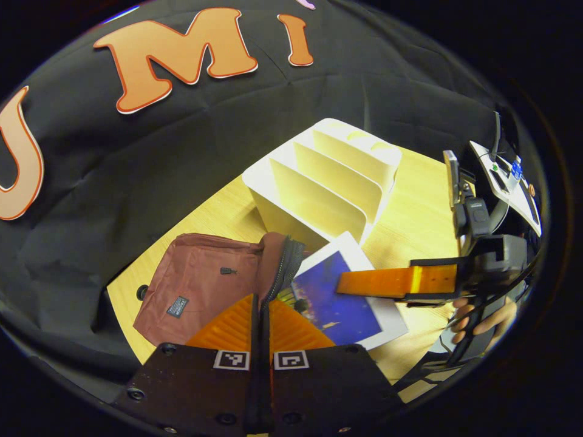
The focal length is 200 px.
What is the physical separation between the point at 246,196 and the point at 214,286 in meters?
0.340

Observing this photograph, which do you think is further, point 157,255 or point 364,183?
point 157,255

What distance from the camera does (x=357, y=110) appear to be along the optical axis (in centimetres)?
103.7

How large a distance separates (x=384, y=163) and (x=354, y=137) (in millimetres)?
129

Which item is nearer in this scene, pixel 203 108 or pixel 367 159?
pixel 203 108

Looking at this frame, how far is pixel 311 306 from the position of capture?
0.187 metres

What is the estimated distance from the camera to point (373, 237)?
425mm

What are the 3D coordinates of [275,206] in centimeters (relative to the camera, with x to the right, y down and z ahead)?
(-2.7, -2.3, 32.6)

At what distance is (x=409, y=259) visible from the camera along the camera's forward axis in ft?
1.237

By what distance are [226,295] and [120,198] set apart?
0.348 m

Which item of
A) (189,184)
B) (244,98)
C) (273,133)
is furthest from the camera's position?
(273,133)

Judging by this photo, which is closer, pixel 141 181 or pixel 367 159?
pixel 141 181

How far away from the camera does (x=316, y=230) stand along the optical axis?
0.293 metres

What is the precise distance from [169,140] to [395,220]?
0.581 meters

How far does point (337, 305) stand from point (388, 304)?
0.054 meters

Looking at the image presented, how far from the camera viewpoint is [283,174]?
397mm

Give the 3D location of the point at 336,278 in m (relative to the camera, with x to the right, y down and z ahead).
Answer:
(0.050, 0.071, 0.195)

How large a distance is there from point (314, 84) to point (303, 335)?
0.842 meters

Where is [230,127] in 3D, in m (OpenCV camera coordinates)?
(-0.154, -0.284, 0.456)

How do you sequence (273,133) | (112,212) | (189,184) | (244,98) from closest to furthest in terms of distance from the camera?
(112,212), (244,98), (189,184), (273,133)

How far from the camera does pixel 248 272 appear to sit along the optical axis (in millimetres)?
344

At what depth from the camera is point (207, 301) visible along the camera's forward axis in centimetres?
30.7

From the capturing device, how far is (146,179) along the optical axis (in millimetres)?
351
